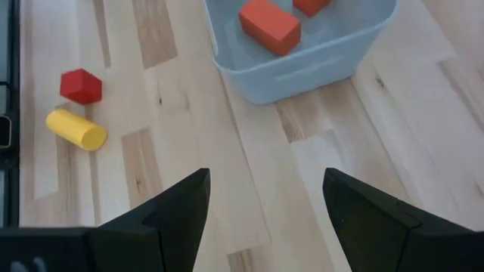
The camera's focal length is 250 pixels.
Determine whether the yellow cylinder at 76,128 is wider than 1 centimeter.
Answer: Yes.
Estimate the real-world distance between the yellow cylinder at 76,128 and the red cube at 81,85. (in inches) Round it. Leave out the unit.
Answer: 2
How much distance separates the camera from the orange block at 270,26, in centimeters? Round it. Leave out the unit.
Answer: 24
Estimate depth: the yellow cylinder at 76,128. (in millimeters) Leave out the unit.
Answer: 257
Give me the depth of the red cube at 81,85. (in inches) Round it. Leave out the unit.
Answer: 11
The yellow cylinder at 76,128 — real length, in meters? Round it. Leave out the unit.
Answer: 0.07
